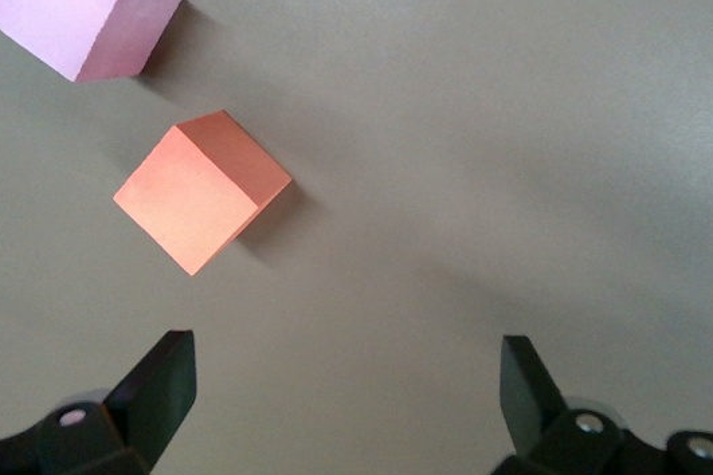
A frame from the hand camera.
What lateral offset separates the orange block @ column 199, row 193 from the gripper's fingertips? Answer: Left by 8.6cm
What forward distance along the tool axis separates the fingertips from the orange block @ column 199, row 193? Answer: 11.5cm
